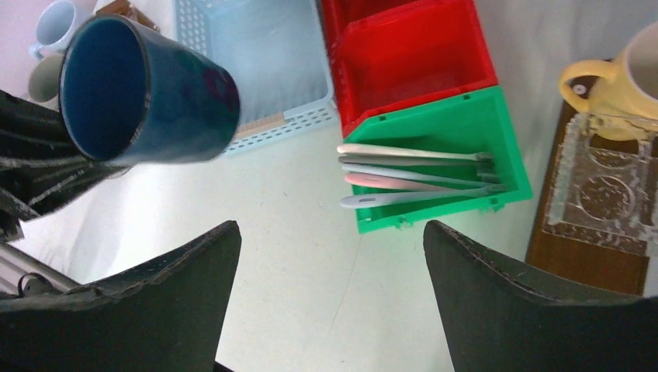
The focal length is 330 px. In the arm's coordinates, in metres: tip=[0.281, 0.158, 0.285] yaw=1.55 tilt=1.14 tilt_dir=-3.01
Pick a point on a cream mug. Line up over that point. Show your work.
Cream mug: pixel (625, 91)
Where the gripper would land: (402, 252)
Offset right in the image ≈ 0.198 m
Offset up in the image ≈ 0.122 m
Image right, in the arm's axes = (cos(yaw), sin(yaw)) = (cos(1.55), sin(1.55)) = (0.021, 1.000)
Image up, in the arm's axes = (-sin(yaw), cos(yaw)) = (-1.000, 0.021)
Move = offset right × image right + offset up × image up = 0.198 × (0.021, 1.000) + 0.122 × (-1.000, 0.021) = (-0.118, 0.201) m
New position = tip + move = (0.281, 0.158) + (-0.118, 0.201) = (0.163, 0.359) m
Length of the move = √((-0.118)² + 0.201²) = 0.233 m
Lined up before the move (within 0.02 m)? 0.233 ≥ 0.02, so no
